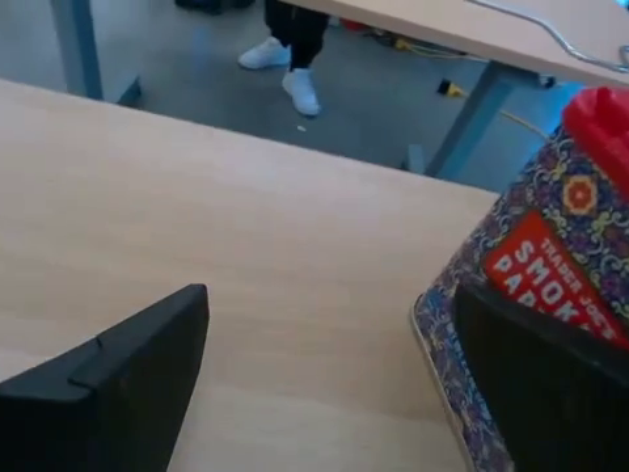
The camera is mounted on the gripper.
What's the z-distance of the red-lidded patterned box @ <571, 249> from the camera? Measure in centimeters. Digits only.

8.5

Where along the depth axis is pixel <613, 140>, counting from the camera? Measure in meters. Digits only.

0.079

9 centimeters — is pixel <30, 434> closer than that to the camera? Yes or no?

Yes

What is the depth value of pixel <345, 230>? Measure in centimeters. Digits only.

15.6

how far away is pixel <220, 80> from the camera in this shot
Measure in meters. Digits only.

1.938

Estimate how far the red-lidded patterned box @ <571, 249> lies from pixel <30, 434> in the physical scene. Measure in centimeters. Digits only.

9.2

